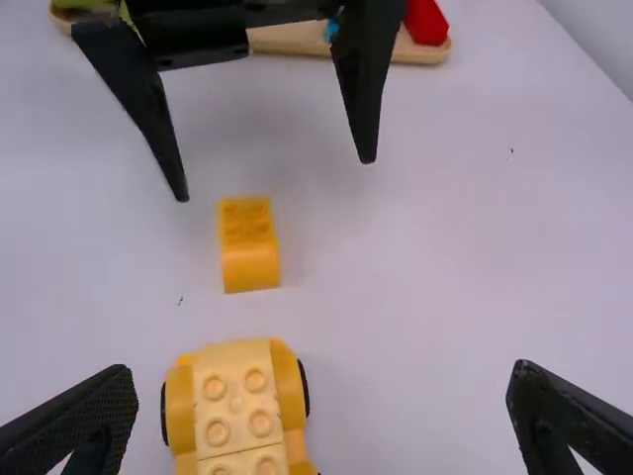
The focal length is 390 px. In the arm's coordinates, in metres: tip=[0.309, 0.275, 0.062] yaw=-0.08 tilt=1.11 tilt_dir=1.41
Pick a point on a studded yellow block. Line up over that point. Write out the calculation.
Studded yellow block: pixel (249, 247)
Where the gripper would land: (291, 444)
Offset right in the picture ≈ -0.027 m
Offset up in the picture ≈ 0.095 m
Picture right, in the arm's axes = (cos(yaw), sin(yaw)) = (cos(-0.08), sin(-0.08)) = (0.997, -0.080)
Picture up, in the arm's axes = (-sin(yaw), cos(yaw)) = (0.080, 0.997)
Move = offset right · picture right + offset up · picture up = -0.027 · (0.997, -0.080) + 0.095 · (0.080, 0.997) = (-0.019, 0.097) m
New position = tip + move = (0.309, 0.275) + (-0.019, 0.097) = (0.290, 0.372) m
Length of the move = √((-0.019)² + 0.097²) = 0.099 m
Already lined up (within 0.02 m)? 0.099 ≥ 0.02, so no
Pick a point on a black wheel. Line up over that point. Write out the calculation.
Black wheel: pixel (304, 380)
Where the gripper would land: (291, 444)
Offset right in the picture ≈ 0.005 m
Offset up in the picture ≈ 0.025 m
Picture right, in the arm's axes = (cos(yaw), sin(yaw)) = (cos(-0.08), sin(-0.08)) = (0.997, -0.080)
Picture up, in the arm's axes = (-sin(yaw), cos(yaw)) = (0.080, 0.997)
Move = offset right · picture right + offset up · picture up = 0.005 · (0.997, -0.080) + 0.025 · (0.080, 0.997) = (0.007, 0.025) m
New position = tip + move = (0.309, 0.275) + (0.007, 0.025) = (0.316, 0.300) m
Length of the move = √(0.007² + 0.025²) = 0.026 m
Already lined up (within 0.02 m)? 0.026 ≥ 0.02, so no
